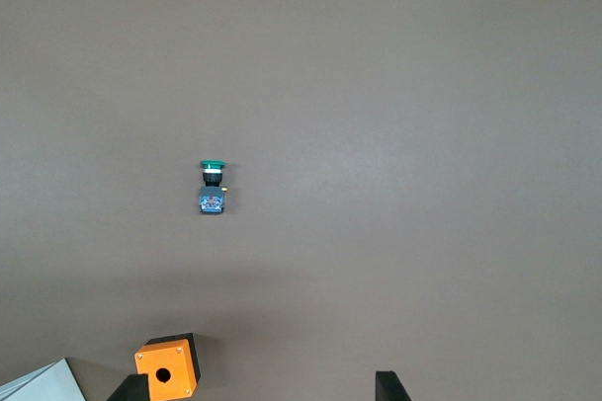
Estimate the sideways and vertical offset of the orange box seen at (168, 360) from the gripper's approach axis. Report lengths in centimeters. left: 15.8 centimeters and down: 16.0 centimeters
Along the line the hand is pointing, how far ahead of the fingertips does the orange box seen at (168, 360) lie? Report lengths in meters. approximately 0.372 meters
